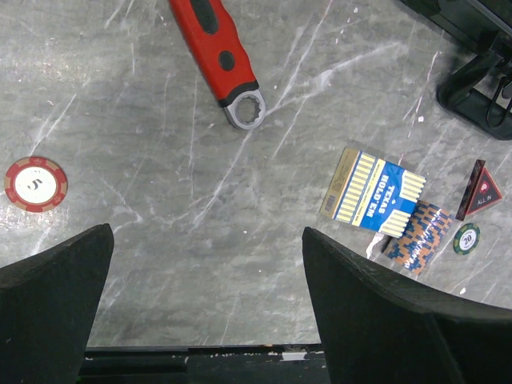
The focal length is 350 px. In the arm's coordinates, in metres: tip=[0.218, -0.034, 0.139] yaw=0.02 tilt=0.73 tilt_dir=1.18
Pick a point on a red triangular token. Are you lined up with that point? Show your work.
Red triangular token: pixel (483, 195)
Spot straight below the gripper: (154, 180)
Gap right in the picture ≈ 0.366 m
Gap up in the picture ≈ -0.034 m
Picture right, in the arm's axes = (cos(yaw), sin(yaw)) = (cos(0.02), sin(0.02)) = (1.000, 0.020)
Picture up, in the arm's axes = (-sin(yaw), cos(yaw)) = (-0.020, 1.000)
Move = gap right · picture right + gap up · picture up = 0.366 · (1.000, 0.020) + (-0.034) · (-0.020, 1.000) = (0.367, -0.027) m
Target = tip + move = (0.218, -0.034) + (0.367, -0.027) = (0.585, -0.061) m
Distance to move = √(0.367² + (-0.027)²) = 0.368 m
Lined up (within 0.02 m)? 0.368 ≥ 0.02, so no
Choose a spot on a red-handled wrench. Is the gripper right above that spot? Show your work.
Red-handled wrench: pixel (202, 16)
Spot straight below the gripper: (154, 180)
Gap right in the picture ≈ 0.032 m
Gap up in the picture ≈ 0.115 m
Picture right, in the arm's axes = (cos(yaw), sin(yaw)) = (cos(0.02), sin(0.02)) = (1.000, 0.020)
Picture up, in the arm's axes = (-sin(yaw), cos(yaw)) = (-0.020, 1.000)
Move = gap right · picture right + gap up · picture up = 0.032 · (1.000, 0.020) + 0.115 · (-0.020, 1.000) = (0.030, 0.116) m
Target = tip + move = (0.218, -0.034) + (0.030, 0.116) = (0.248, 0.082) m
Distance to move = √(0.030² + 0.116²) = 0.120 m
Lined up (within 0.02 m)? 0.120 ≥ 0.02, so no
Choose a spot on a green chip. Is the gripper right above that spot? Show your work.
Green chip: pixel (466, 239)
Spot straight below the gripper: (154, 180)
Gap right in the picture ≈ 0.364 m
Gap up in the picture ≈ -0.089 m
Picture right, in the arm's axes = (cos(yaw), sin(yaw)) = (cos(0.02), sin(0.02)) = (1.000, 0.020)
Picture up, in the arm's axes = (-sin(yaw), cos(yaw)) = (-0.020, 1.000)
Move = gap right · picture right + gap up · picture up = 0.364 · (1.000, 0.020) + (-0.089) · (-0.020, 1.000) = (0.366, -0.082) m
Target = tip + move = (0.218, -0.034) + (0.366, -0.082) = (0.584, -0.116) m
Distance to move = √(0.366² + (-0.082)²) = 0.375 m
Lined up (within 0.02 m)? 0.375 ≥ 0.02, so no
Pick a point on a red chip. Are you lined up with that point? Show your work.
Red chip: pixel (35, 180)
Spot straight below the gripper: (154, 180)
Gap right in the picture ≈ -0.083 m
Gap up in the picture ≈ 0.004 m
Picture right, in the arm's axes = (cos(yaw), sin(yaw)) = (cos(0.02), sin(0.02)) = (1.000, 0.020)
Picture up, in the arm's axes = (-sin(yaw), cos(yaw)) = (-0.020, 1.000)
Move = gap right · picture right + gap up · picture up = -0.083 · (1.000, 0.020) + 0.004 · (-0.020, 1.000) = (-0.083, 0.002) m
Target = tip + move = (0.218, -0.034) + (-0.083, 0.002) = (0.135, -0.032) m
Distance to move = √((-0.083)² + 0.002²) = 0.083 m
Lined up (within 0.02 m)? 0.083 ≥ 0.02, so no
